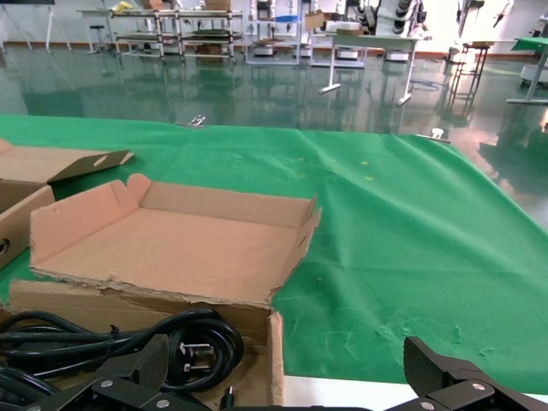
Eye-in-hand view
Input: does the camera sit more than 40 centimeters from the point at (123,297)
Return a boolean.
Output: False
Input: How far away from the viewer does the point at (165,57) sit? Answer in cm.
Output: 478 centimeters.
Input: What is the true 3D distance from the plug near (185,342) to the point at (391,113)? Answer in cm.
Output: 289 centimeters.
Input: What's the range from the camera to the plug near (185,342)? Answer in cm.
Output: 25 centimeters.
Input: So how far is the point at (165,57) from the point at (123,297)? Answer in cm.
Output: 522 centimeters.
